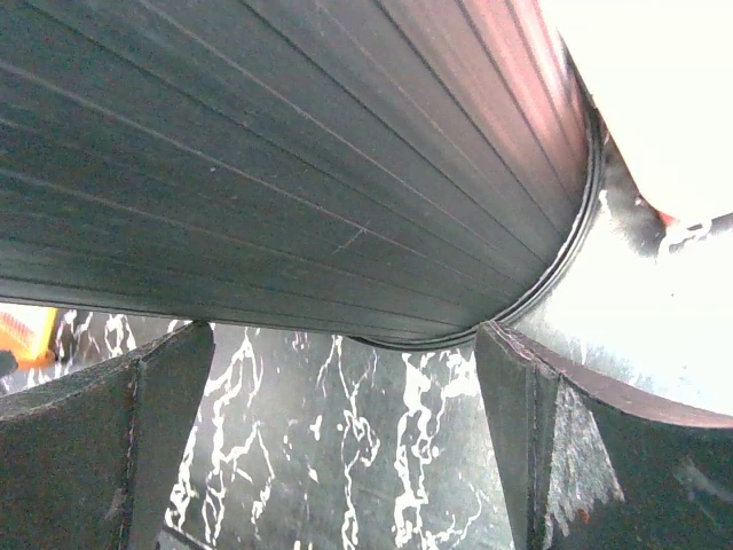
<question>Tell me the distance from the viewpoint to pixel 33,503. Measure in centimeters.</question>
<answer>roughly 6.8 cm</answer>
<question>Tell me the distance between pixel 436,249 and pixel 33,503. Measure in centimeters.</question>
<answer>roughly 13.1 cm</answer>
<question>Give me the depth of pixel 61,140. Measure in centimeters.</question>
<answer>roughly 7.8 cm</answer>
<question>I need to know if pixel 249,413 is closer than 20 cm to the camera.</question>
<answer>no</answer>
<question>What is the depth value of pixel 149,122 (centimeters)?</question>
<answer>roughly 8.3 cm</answer>
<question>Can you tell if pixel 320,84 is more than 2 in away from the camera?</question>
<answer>yes</answer>
